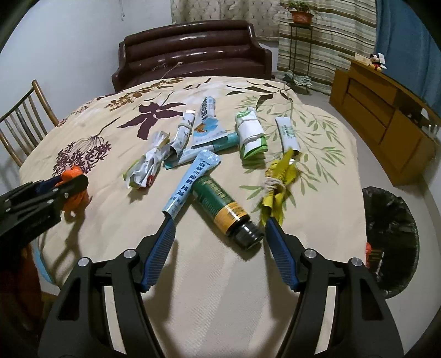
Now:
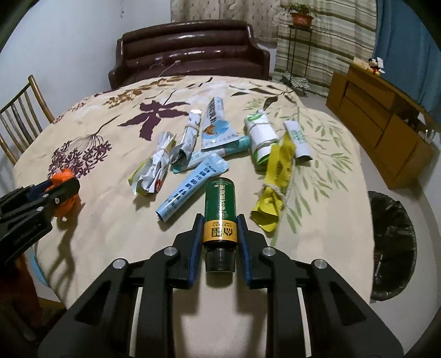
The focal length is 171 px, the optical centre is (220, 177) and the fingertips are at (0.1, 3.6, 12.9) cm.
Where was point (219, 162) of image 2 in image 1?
[210, 156]
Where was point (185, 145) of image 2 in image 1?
[175, 142]
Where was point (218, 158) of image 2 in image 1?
[209, 153]
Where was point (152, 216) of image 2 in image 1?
[145, 209]
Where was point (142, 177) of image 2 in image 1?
[135, 172]
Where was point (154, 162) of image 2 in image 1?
[147, 159]
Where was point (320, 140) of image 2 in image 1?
[312, 134]
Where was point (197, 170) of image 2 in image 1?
[194, 165]
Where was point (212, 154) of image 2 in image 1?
[203, 150]
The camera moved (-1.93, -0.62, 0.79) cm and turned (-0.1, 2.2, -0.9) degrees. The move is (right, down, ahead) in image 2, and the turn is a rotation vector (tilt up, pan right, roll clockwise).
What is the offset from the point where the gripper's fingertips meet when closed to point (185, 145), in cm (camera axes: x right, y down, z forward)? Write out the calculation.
In image 1: (175, 142)
Lens distortion: small
With the camera's turn undone = (175, 142) rotated by (0.1, -2.2, 0.9) degrees = (168, 141)
Parallax in x = 168 - 185 = -17 px
Pixels from centre = 168 - 220 = -52 px
Depth = (focal length * move right - pixels from centre * move ahead) / parallax = (171 * (-1.93) - (-52) * 0.79) / (-17) = (-330.03 - (-41.08)) / (-17) = -288.95 / (-17) = 17.0 cm
Right of the camera ≈ -3.6 cm
Down from the camera ≈ -3.3 cm
Offset = (right, down, depth) - fingertips = (-3.6, -3.3, 17.0) - (0.1, 3.6, 12.9) = (-3.7, -6.9, 4.1) cm
Between the fingers? no
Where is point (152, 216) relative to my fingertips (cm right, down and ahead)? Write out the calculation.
In image 1: (145, 209)
Lens distortion: too large to triangulate
Depth by eye ≈ 14.0 cm
Right of the camera ≈ -6.0 cm
Down from the camera ≈ 3.4 cm
Offset = (right, down, depth) - fingertips = (-6.0, 3.4, 14.0) - (0.1, 3.6, 12.9) = (-6.1, -0.2, 1.1) cm
Between the fingers? no
